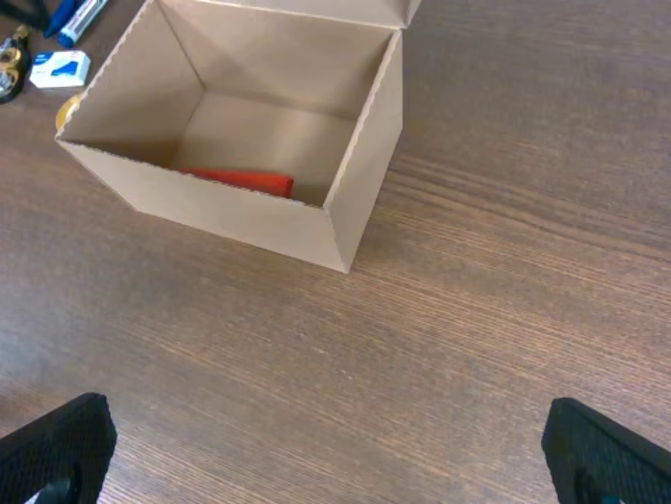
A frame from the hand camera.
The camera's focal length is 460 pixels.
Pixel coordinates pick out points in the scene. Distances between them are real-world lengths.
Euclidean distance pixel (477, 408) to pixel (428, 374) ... 0.04 meters
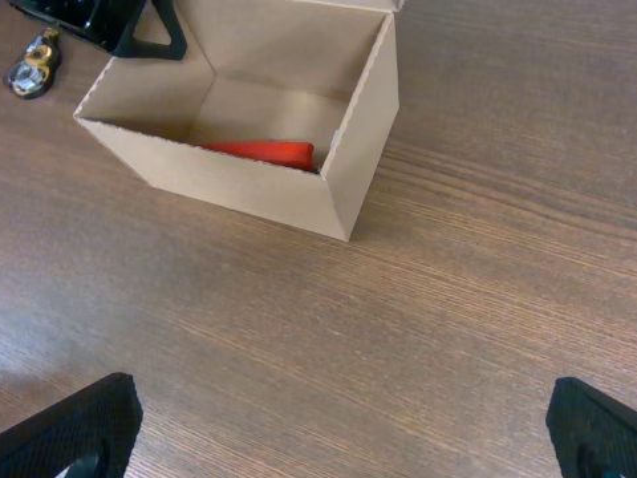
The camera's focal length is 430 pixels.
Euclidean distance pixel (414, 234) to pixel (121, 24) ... 0.24 meters
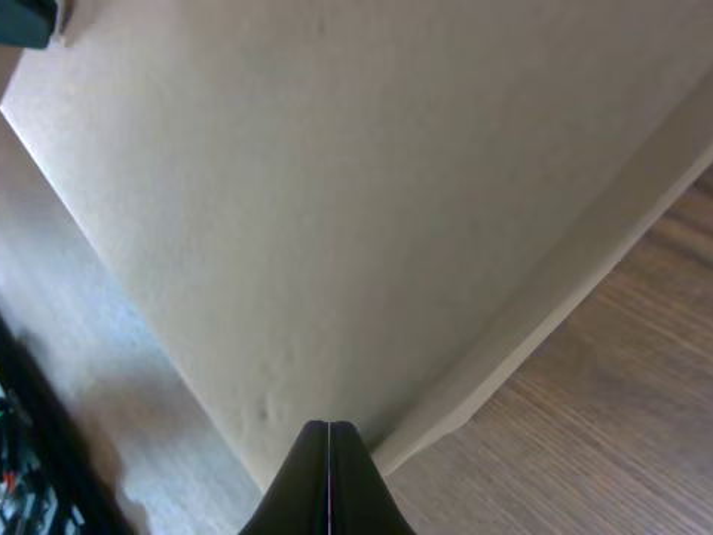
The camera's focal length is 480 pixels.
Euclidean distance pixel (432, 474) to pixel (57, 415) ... 0.34 meters
